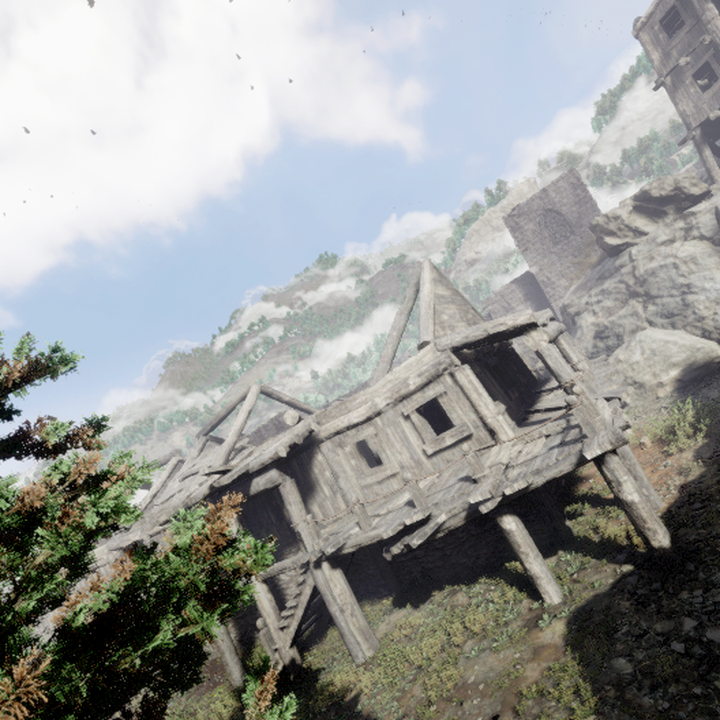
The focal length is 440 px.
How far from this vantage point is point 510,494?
796 cm

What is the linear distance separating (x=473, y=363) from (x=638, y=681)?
333 inches

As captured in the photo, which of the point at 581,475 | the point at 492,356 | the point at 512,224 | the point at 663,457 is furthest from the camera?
the point at 512,224

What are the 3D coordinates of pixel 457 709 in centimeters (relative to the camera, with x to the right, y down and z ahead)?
(162, 575, 671)

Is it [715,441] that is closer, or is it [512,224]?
[715,441]

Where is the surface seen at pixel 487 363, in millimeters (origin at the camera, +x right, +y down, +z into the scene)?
(3996, 128, 13293)

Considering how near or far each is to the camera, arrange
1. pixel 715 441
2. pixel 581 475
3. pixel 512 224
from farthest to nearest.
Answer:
1. pixel 512 224
2. pixel 581 475
3. pixel 715 441

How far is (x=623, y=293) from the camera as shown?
1863 cm

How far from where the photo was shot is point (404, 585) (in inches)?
463

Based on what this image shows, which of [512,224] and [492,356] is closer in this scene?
[492,356]

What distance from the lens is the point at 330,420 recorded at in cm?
1281

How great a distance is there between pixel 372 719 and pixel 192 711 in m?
8.19

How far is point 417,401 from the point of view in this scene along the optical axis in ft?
36.8

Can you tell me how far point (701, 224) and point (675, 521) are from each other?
501 inches

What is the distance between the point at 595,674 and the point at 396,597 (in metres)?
6.83

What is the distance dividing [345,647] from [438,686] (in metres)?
4.39

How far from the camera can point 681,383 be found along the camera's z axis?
47.9 ft

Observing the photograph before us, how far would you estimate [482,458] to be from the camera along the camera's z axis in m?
10.2

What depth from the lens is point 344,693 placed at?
8854 mm

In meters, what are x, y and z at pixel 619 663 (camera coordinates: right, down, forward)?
(3.71, 4.32, 5.71)

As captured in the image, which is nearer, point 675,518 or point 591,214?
point 675,518

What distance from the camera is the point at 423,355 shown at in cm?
1122

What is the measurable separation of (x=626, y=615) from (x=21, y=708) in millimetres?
7894
